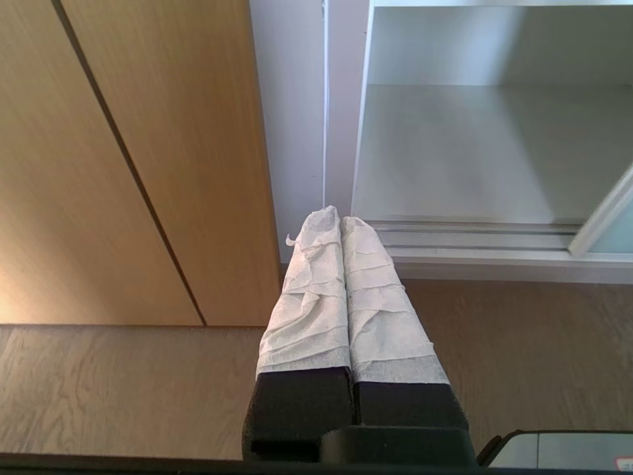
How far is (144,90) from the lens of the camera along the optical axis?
43.2 centimetres

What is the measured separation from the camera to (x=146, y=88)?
42.9 cm

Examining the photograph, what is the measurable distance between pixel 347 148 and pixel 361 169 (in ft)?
1.279

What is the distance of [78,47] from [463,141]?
914mm

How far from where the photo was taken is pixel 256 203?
0.566 m

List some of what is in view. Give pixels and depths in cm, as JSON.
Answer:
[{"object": "wood floor", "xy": [69, 388], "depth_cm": 79.3}]

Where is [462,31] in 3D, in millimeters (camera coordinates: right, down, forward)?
(369, -523, 1108)

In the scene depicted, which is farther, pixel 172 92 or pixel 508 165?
pixel 508 165

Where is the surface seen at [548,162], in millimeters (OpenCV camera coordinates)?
(551, -178, 1044)

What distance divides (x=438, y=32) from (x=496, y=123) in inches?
10.78

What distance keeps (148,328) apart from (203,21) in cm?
66.2

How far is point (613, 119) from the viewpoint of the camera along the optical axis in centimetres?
113.3

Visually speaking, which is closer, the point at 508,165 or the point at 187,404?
the point at 187,404

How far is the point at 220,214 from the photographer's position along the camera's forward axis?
58.2 centimetres

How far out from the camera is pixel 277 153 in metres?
0.638

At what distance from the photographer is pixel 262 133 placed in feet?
1.579

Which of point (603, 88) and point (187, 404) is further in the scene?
point (603, 88)

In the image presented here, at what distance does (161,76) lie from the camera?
1.379 ft
